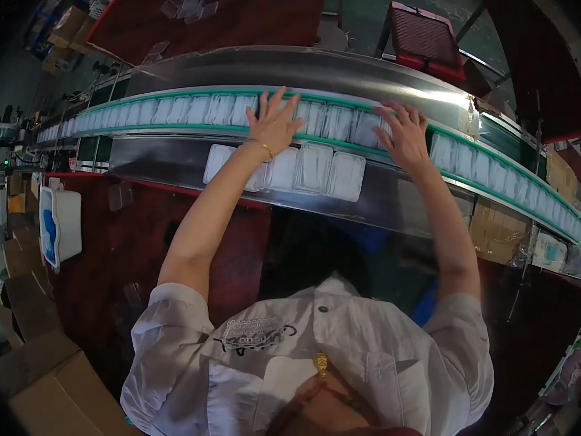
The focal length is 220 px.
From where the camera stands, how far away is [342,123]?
40.7 cm

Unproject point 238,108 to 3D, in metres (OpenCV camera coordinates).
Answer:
(-0.113, -0.238, 0.436)

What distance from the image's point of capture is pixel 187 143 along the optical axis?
0.48 m

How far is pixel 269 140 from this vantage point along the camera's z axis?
337 millimetres

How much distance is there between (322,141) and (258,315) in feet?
1.07

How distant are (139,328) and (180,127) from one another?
0.46 metres

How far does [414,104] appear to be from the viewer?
15.57 inches

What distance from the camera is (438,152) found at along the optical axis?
37.4cm

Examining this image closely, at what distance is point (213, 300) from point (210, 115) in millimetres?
468

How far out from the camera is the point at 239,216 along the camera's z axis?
1.725 feet

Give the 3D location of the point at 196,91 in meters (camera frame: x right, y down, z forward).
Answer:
(-0.231, -0.312, 0.449)

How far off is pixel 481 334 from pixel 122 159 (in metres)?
0.89

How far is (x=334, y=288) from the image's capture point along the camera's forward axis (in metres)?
0.44

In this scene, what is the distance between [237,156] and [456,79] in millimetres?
830

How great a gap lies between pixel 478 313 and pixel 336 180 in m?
0.32

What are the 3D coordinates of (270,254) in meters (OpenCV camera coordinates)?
(-0.110, 0.202, 1.230)

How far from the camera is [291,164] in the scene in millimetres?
400

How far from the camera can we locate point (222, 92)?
0.44 metres
